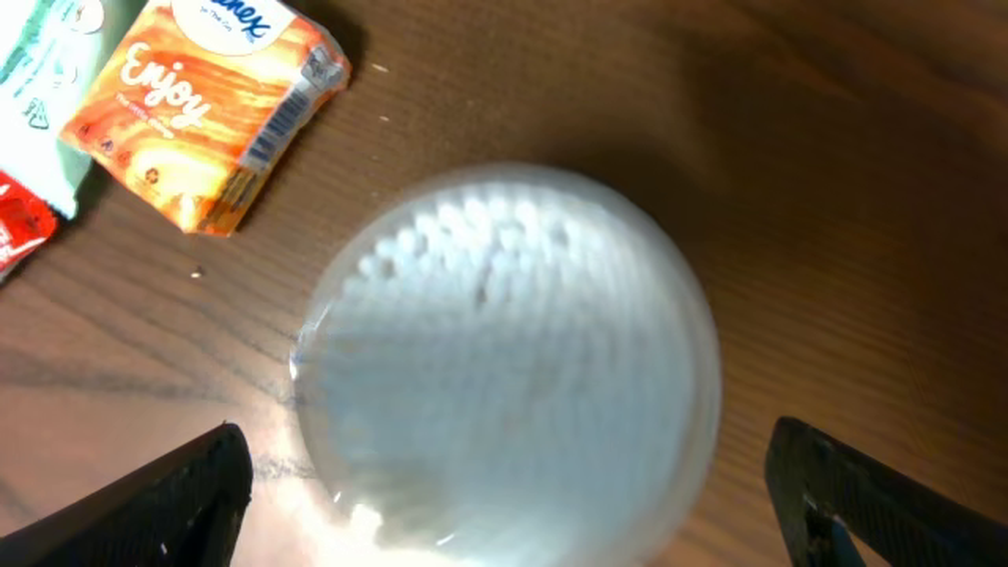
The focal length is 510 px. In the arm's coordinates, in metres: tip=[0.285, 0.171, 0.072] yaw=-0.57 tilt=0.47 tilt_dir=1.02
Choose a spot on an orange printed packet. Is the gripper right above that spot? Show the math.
Orange printed packet: pixel (226, 70)
Where the gripper would land: (498, 462)
Offset right in the picture ≈ -0.083 m
Offset up in the picture ≈ 0.099 m
Picture right, in the arm's axes = (cos(yaw), sin(yaw)) = (cos(-0.57), sin(-0.57)) = (0.842, -0.540)
Picture up, in the arm's axes = (-sin(yaw), cos(yaw)) = (0.540, 0.842)
Move = offset right × picture right + offset up × picture up = -0.083 × (0.842, -0.540) + 0.099 × (0.540, 0.842) = (-0.016, 0.128) m
New position = tip + move = (0.285, 0.171) + (-0.016, 0.128) = (0.269, 0.299) m
Distance to move = √((-0.016)² + 0.128²) = 0.129 m
Lined up (within 0.02 m)? 0.129 ≥ 0.02, so no
